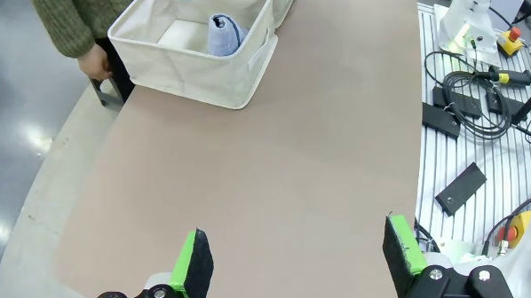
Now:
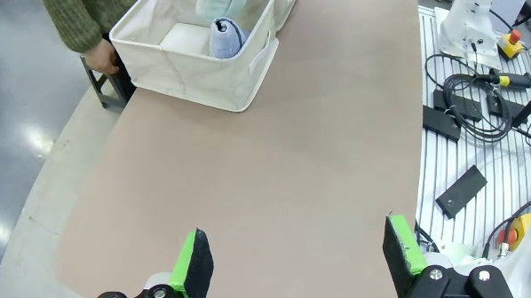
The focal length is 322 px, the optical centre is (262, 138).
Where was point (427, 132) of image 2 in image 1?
[427, 129]
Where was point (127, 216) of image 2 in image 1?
[126, 215]
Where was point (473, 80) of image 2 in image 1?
[473, 77]
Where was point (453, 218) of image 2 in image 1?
[452, 215]
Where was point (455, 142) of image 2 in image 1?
[455, 139]
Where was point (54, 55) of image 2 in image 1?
[53, 53]
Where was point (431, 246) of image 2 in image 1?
[430, 243]
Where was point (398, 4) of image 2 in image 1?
[397, 2]
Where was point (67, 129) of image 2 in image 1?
[67, 127]
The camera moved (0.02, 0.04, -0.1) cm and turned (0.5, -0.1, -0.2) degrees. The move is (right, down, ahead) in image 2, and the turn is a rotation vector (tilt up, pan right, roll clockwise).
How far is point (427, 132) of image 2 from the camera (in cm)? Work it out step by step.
Same point in image 1: (427, 129)
Lens distortion: too large to triangulate
Depth ≈ 73.5 cm
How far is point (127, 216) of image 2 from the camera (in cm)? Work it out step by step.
Same point in image 1: (126, 215)
Lens distortion: too large to triangulate
Depth ≈ 52.1 cm
